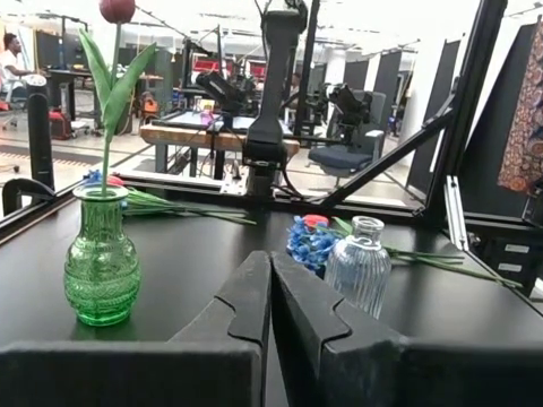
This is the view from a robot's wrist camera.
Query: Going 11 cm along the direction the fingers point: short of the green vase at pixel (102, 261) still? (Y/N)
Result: Y
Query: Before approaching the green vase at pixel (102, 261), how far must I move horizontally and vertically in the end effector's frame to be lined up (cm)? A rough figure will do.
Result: left 14 cm, down 11 cm
